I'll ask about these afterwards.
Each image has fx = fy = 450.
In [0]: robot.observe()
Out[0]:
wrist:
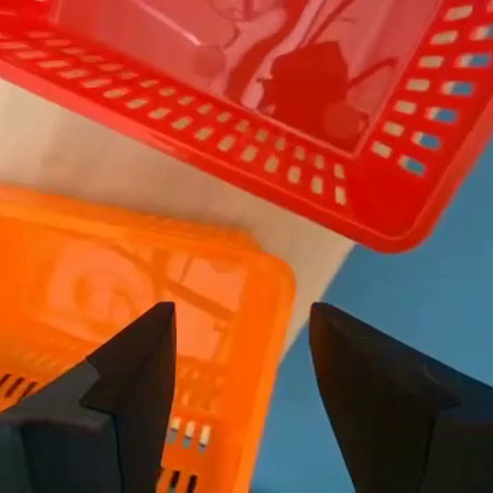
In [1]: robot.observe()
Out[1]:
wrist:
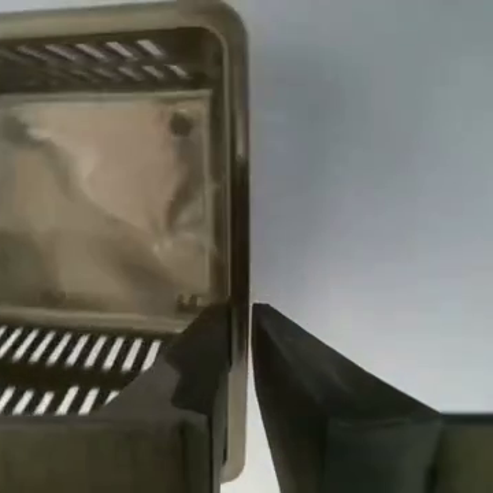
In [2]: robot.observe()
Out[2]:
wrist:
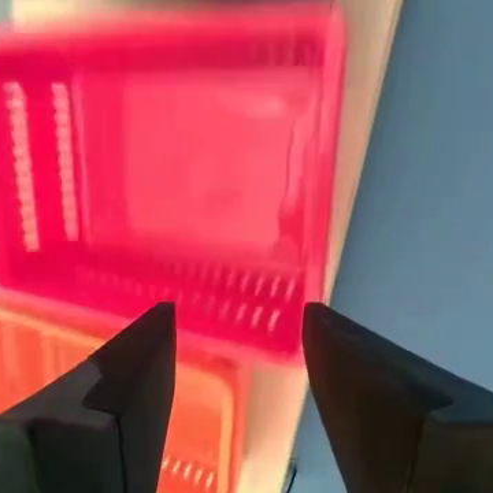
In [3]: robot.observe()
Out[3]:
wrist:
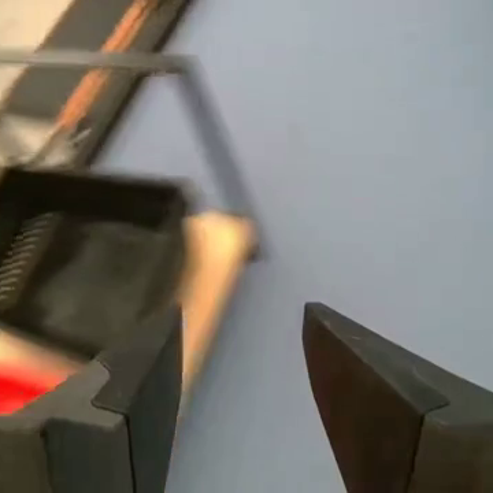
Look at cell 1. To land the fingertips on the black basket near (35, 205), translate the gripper 76 mm left, 12 mm up and 73 mm forward.
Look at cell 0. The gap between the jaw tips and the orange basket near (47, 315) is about 130 mm.
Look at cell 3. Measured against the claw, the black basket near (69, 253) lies left.
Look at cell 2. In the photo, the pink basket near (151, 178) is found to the left of the gripper.
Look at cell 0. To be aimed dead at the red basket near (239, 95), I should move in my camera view up.
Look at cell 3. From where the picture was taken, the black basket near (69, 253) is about 321 mm away.
